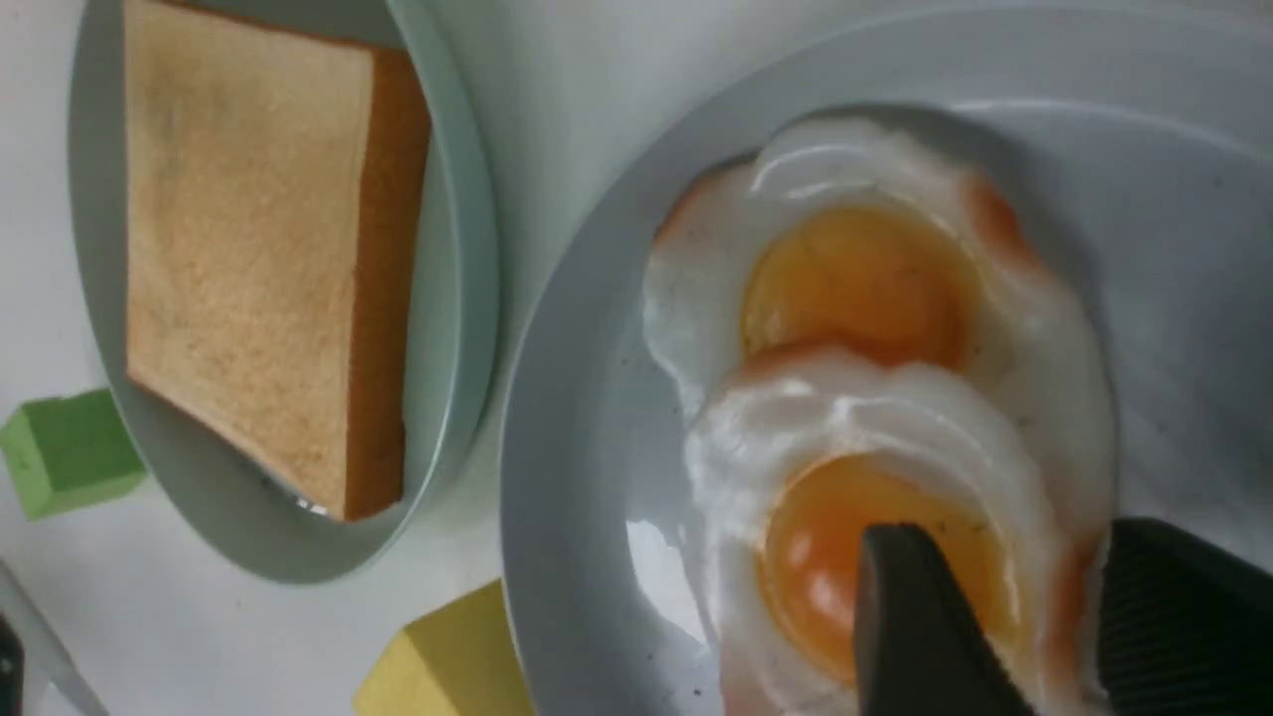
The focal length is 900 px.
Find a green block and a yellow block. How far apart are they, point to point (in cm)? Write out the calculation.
Green block: pixel (73, 460), depth ≈ 32.0 cm
Yellow block: pixel (449, 672), depth ≈ 19.7 cm
Difference in the image plane ≈ 16.4 cm
Depth difference = 32.0 − 19.7 = 12.3 cm
Total distance = √(difference in the image plane² + depth difference²) = √(16.4² + 12.3²) = 20.5 cm
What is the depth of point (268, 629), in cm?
30.9
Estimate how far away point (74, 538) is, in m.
0.398
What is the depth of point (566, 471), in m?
0.197
